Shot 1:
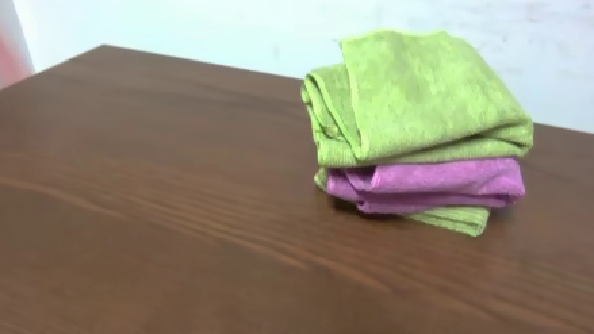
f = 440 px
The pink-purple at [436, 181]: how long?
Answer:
147 mm
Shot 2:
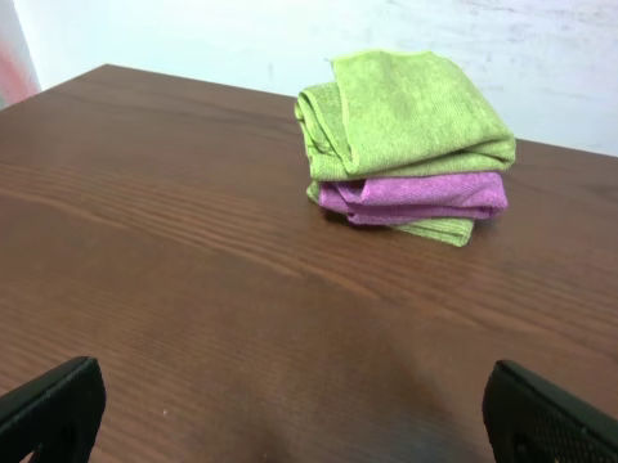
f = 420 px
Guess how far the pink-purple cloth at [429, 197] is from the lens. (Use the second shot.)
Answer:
326 mm
